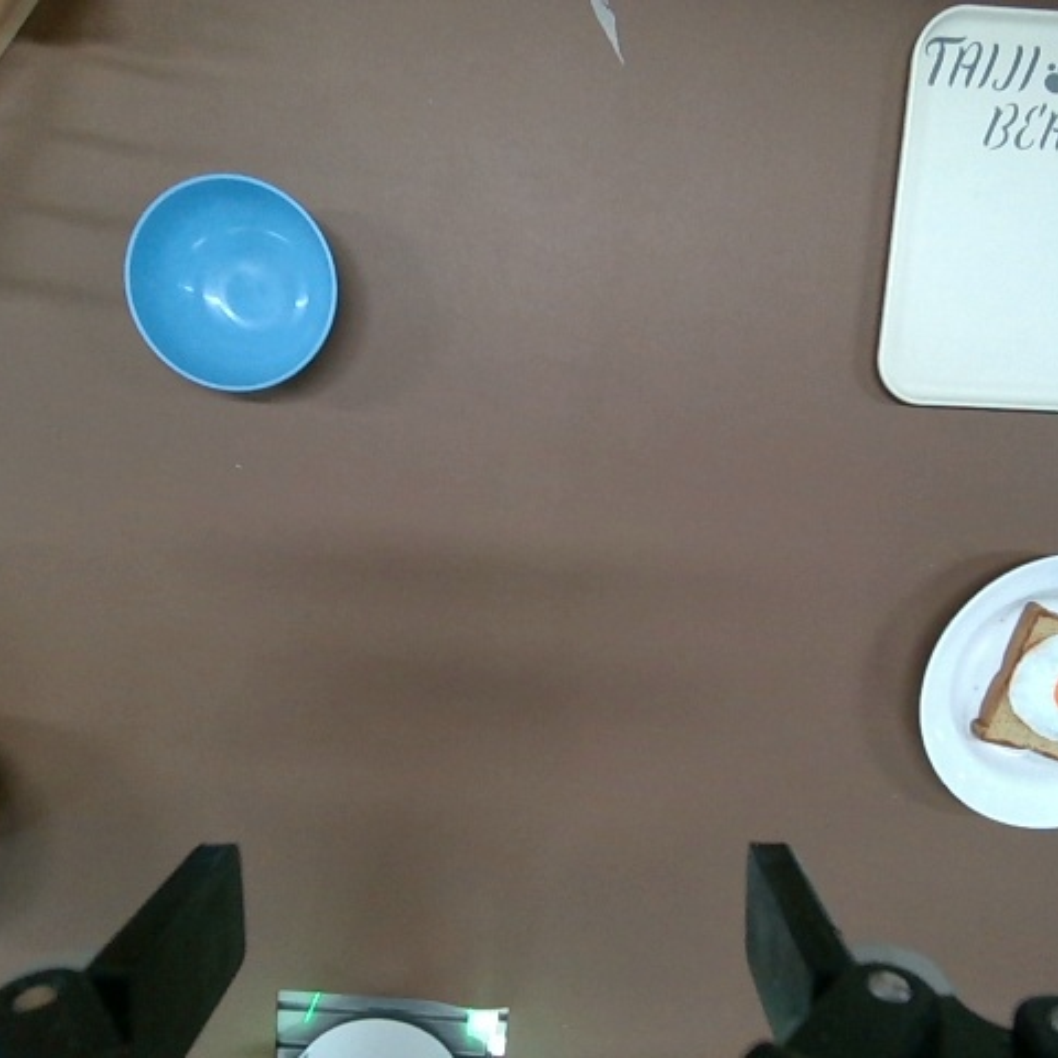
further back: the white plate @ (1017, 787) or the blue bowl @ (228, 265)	the white plate
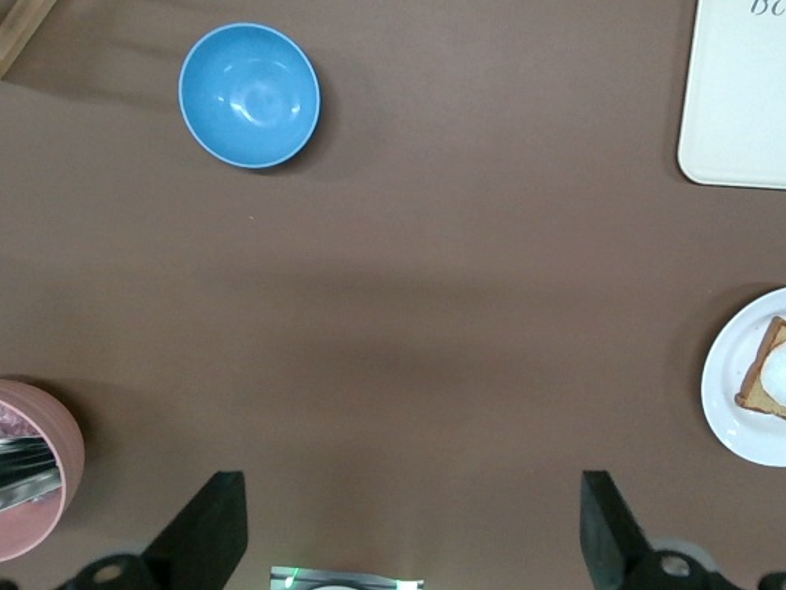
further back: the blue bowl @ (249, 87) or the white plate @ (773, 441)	the white plate
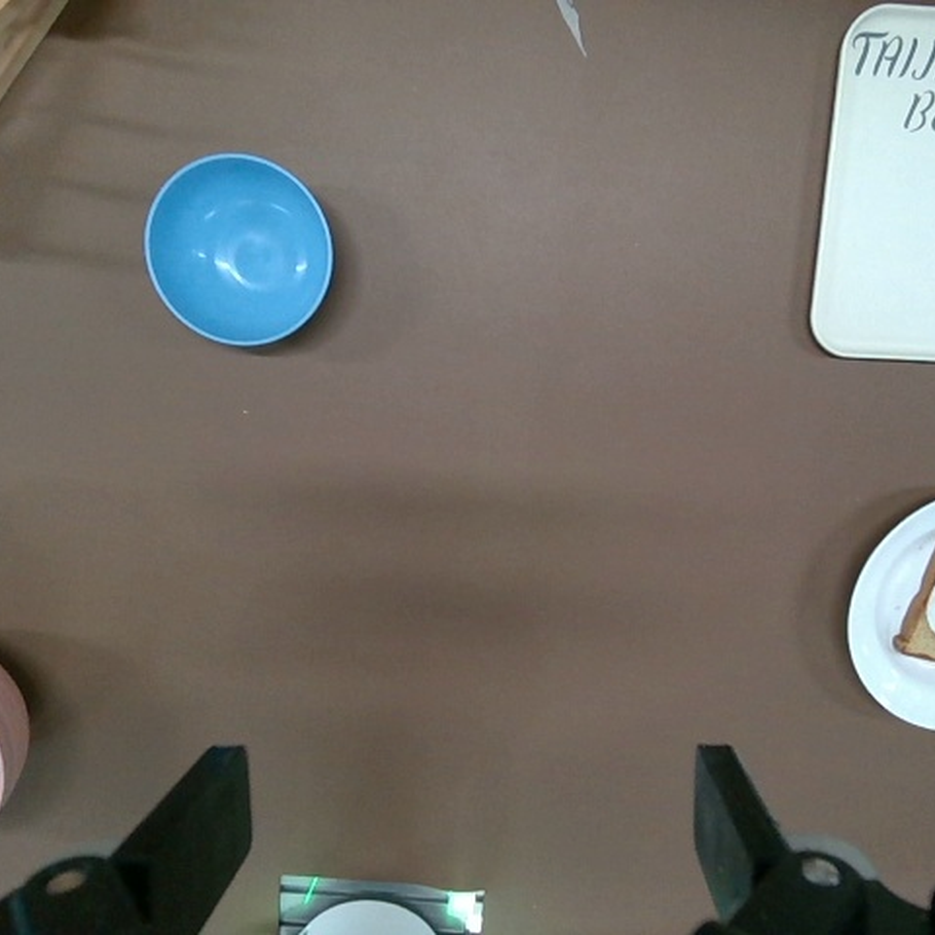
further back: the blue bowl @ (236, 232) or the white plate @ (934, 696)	the white plate
